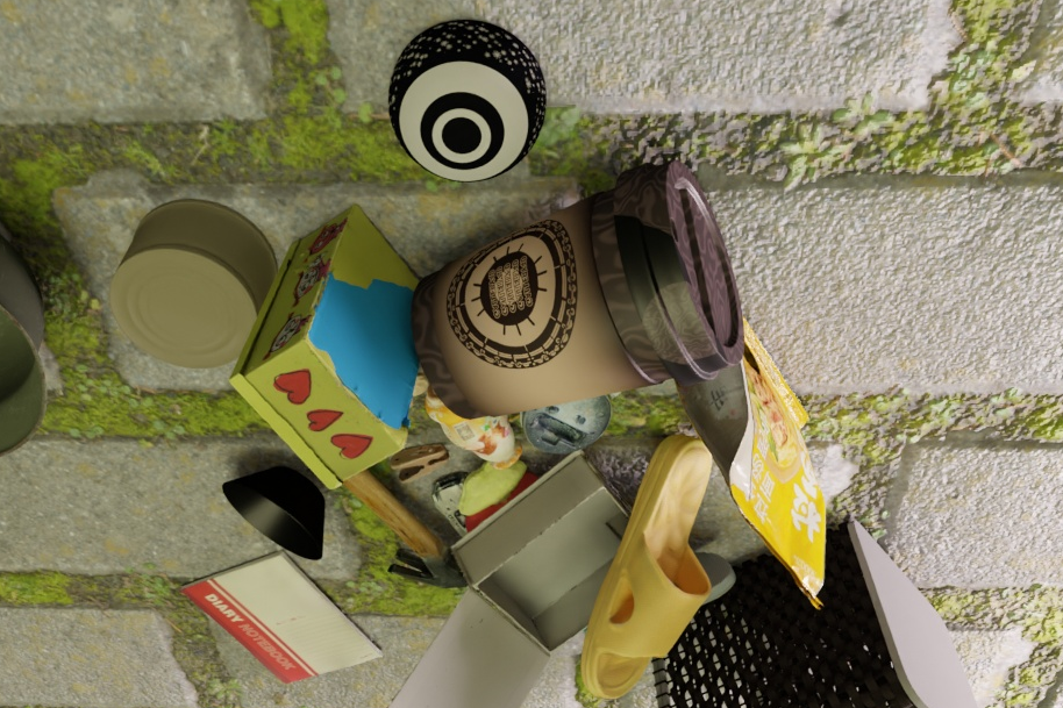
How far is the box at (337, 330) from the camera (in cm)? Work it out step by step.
Edge pixels: (270, 288), (407, 441)
Physical span ~ 16.1 cm
Apparent span = sqrt((407 - 270)**2 + (441 - 288)**2) = 205 px
Focal length ~ 1070 px
Depth = focal length * physical span / apparent span = 1070 * 16.1 / 205 = 84.0 cm
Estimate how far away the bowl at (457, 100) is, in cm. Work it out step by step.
Edge pixels: (466, 19), (466, 182)
Physical span ~ 12.1 cm
Apparent span = 182 - 19 = 163 px
Depth = focal length * physical span / apparent span = 1070 * 12.1 / 163 = 79.4 cm
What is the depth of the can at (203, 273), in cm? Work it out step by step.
Edge pixels: (230, 208), (157, 359)
Physical span ~ 14.4 cm
Apparent span = sqrt((230 - 157)**2 + (359 - 208)**2) = 168 px
Depth = focal length * physical span / apparent span = 1070 * 14.4 / 168 = 91.7 cm
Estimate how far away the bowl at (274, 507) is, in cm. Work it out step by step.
Edge pixels: (223, 483), (322, 557)
Physical span ~ 12.6 cm
Apparent span = sqrt((322 - 223)**2 + (557 - 483)**2) = 124 px
Depth = focal length * physical span / apparent span = 1070 * 12.6 / 124 = 108.7 cm
